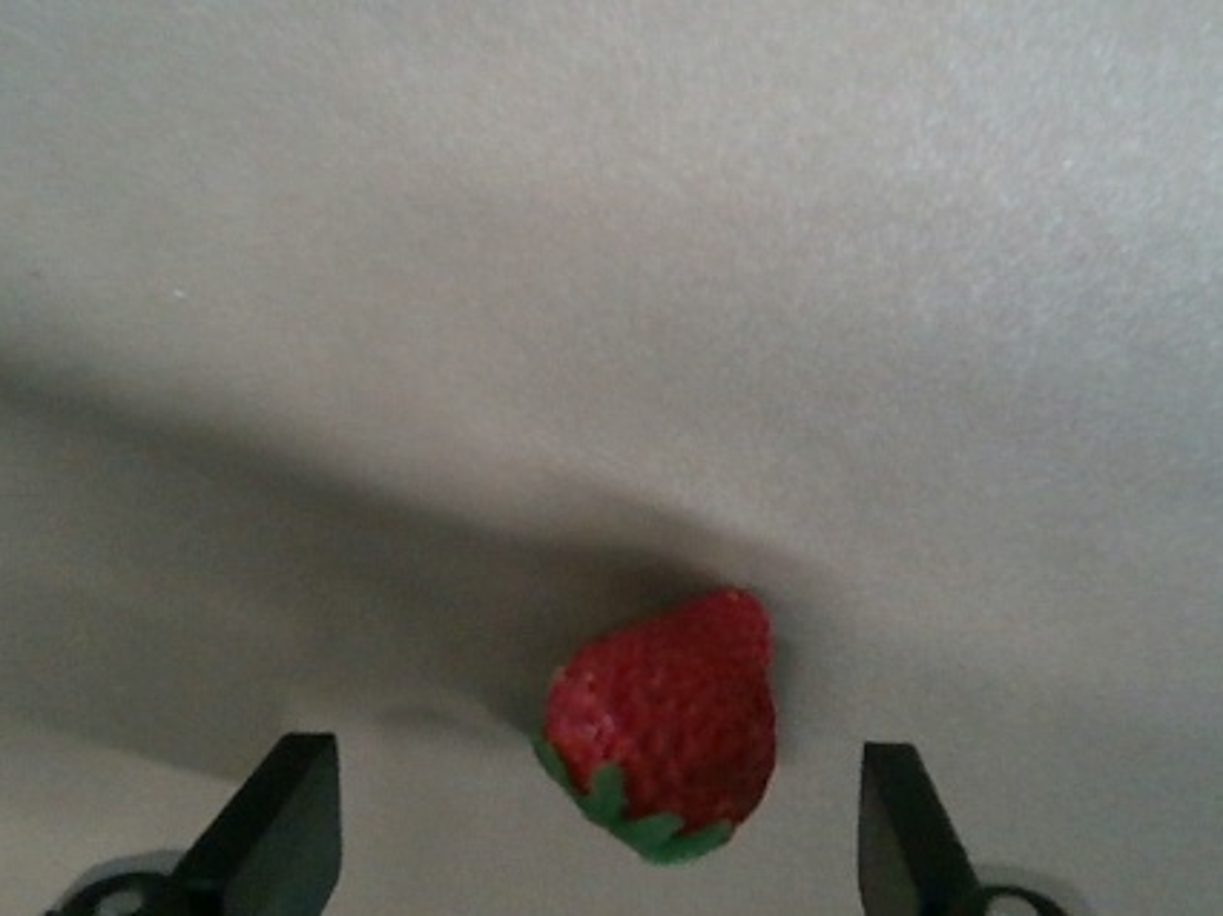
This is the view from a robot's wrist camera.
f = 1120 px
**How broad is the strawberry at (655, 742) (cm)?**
3.0 centimeters

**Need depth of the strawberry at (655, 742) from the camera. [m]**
0.138 meters

